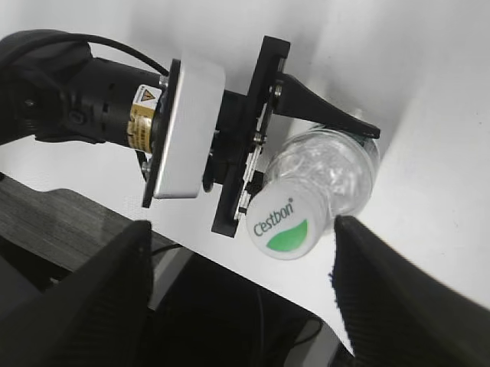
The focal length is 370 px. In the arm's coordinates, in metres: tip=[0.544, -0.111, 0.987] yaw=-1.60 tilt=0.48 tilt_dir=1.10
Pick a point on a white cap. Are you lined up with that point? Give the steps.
White cap: pixel (286, 214)
Spot straight below the gripper: (280, 211)
Gap right in the image: about 0.002 m
Gap up in the image: about -0.001 m
Image right, in the arm's axes = (cos(yaw), sin(yaw)) = (cos(-1.60), sin(-1.60)) = (-0.029, -1.000)
Image up, in the arm's axes = (-sin(yaw), cos(yaw)) = (1.000, -0.029)
Move = gap right * image right + gap up * image up = 0.002 * (-0.029, -1.000) + (-0.001) * (1.000, -0.029) = (-0.001, -0.002) m
Target = tip + move = (0.544, -0.111) + (-0.001, -0.002) = (0.543, -0.113) m
Length of the move = sqrt((-0.001)^2 + (-0.002)^2) = 0.002 m
Lined up (within 0.02 m)? 0.002 < 0.02, so yes
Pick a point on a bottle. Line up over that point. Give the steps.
Bottle: pixel (320, 177)
Spot straight below the gripper: (280, 211)
Gap right in the image: about 0.005 m
Gap up in the image: about 0.004 m
Image right, in the arm's axes = (cos(yaw), sin(yaw)) = (cos(-1.60), sin(-1.60)) = (-0.029, -1.000)
Image up, in the arm's axes = (-sin(yaw), cos(yaw)) = (1.000, -0.029)
Move = gap right * image right + gap up * image up = 0.005 * (-0.029, -1.000) + 0.004 * (1.000, -0.029) = (0.004, -0.005) m
Target = tip + move = (0.544, -0.111) + (0.004, -0.005) = (0.548, -0.116) m
Length of the move = sqrt(0.004^2 + (-0.005)^2) = 0.006 m
Lined up before the move (within 0.02 m)? 0.006 < 0.02, so yes
